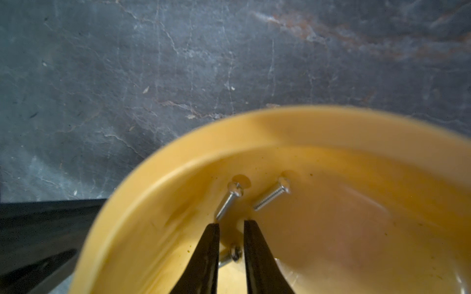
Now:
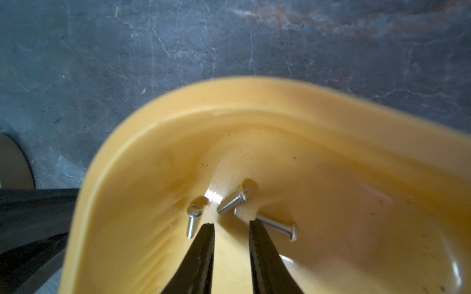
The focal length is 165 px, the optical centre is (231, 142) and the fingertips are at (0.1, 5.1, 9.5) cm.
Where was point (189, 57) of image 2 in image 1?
[201, 58]
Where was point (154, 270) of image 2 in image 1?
[151, 292]
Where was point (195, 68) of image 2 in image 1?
[208, 71]
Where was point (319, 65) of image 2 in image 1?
[342, 82]
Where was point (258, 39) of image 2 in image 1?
[280, 48]
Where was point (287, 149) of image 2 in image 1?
[305, 165]
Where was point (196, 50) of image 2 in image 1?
[211, 52]
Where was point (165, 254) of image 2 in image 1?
[162, 276]
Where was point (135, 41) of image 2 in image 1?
[139, 33]
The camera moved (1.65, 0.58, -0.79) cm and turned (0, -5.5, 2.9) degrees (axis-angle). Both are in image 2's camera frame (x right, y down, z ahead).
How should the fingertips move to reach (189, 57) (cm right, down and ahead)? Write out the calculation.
Same point in image 1: (201, 58)
Lens distortion: small
Corrected for the turn = (201, 58) rotated by (0, 5.5, -2.9) degrees = (213, 60)
Parallax in x = 213 - 189 = 24 px
Pixels from centre = 213 - 231 = -18 px
Depth = (focal length · move right - pixels from centre · move ahead) / parallax = (165 · 1.65 - (-18) · (-0.79)) / 24 = (272.25 - 14.22) / 24 = 258.03 / 24 = 10.8 cm
Right of the camera ≈ -2.8 cm
Down from the camera ≈ -5.2 cm
From the fingertips = (right, down, depth) - fingertips = (-2.8, -5.2, 10.8) - (0.1, 5.1, 9.5) = (-2.9, -10.3, 1.3) cm
Would the fingertips close on that exact spot? no
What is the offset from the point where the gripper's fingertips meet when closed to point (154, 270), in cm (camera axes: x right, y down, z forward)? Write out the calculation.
Same point in image 1: (151, 292)
Lens distortion: small
Corrected for the turn = (151, 292) rotated by (0, 5.5, -2.9) degrees = (177, 290)
Parallax in x = 177 - 154 = 23 px
Pixels from centre = 177 - 231 = -54 px
Depth = (focal length · move right - pixels from centre · move ahead) / parallax = (165 · 1.65 - (-54) · (-0.79)) / 23 = (272.25 - 42.66) / 23 = 229.59 / 23 = 10.0 cm
Right of the camera ≈ -4.7 cm
Down from the camera ≈ 7.3 cm
From the fingertips = (right, down, depth) - fingertips = (-4.7, 7.3, 10.0) - (0.1, 5.1, 9.5) = (-4.8, 2.2, 0.5) cm
Would the fingertips close on that exact spot? no
